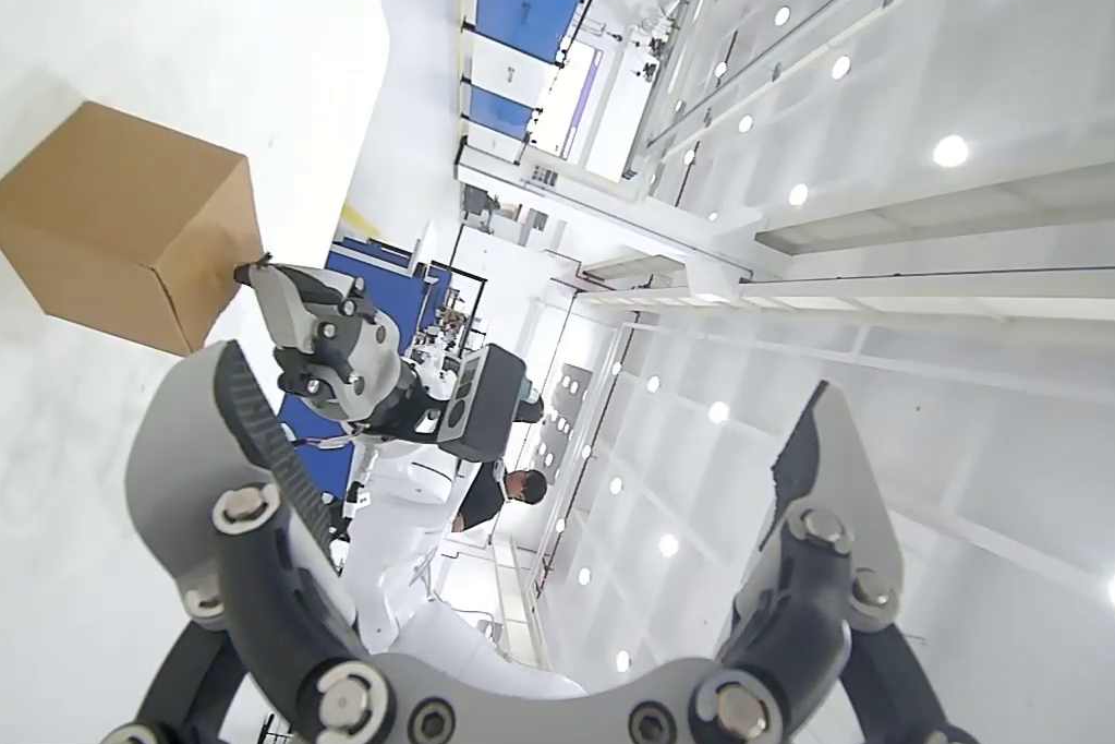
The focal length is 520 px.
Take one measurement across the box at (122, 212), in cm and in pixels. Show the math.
Real span ~ 10.9 cm
Edge pixels: (84, 326), (153, 124)
Span in the image = sqrt((153 - 84)**2 + (326 - 124)**2) = 213 px
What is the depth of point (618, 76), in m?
6.053
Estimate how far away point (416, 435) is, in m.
0.378
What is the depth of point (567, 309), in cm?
724.2
